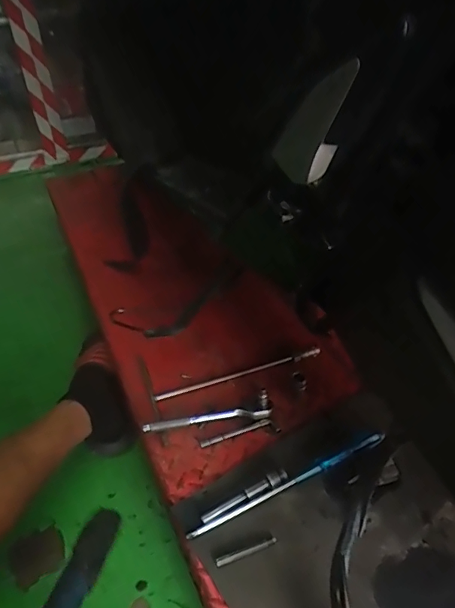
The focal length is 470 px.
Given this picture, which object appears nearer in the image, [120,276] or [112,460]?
[112,460]

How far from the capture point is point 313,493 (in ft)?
2.00

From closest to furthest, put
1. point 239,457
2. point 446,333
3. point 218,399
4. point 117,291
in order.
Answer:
point 446,333 → point 239,457 → point 218,399 → point 117,291

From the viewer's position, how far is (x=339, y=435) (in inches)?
26.14

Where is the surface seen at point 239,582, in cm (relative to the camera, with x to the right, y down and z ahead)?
(1.4, 31.5, 53.4)

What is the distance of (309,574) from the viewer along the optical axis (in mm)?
540

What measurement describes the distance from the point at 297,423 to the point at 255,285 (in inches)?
9.13

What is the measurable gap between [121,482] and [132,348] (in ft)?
0.75

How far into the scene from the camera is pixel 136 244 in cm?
113.7

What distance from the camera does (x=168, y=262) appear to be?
1.00 m

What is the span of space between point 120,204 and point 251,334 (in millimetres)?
462

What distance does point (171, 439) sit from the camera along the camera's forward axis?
0.68 metres

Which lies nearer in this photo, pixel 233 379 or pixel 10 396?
pixel 233 379

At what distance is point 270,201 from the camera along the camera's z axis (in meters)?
0.43

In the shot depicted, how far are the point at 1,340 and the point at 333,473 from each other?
1.23 metres

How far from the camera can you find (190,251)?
97.8 cm

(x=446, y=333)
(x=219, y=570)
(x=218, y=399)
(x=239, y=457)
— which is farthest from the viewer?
(x=218, y=399)

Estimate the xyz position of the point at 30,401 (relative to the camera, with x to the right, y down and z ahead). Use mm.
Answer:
(-433, 214, 1040)

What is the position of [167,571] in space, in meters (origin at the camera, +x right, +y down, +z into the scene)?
(-0.087, 0.384, 0.679)

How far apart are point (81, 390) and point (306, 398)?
1.493ft

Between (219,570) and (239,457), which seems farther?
(239,457)

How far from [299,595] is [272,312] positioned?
1.419 ft

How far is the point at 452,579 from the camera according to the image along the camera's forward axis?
0.53m
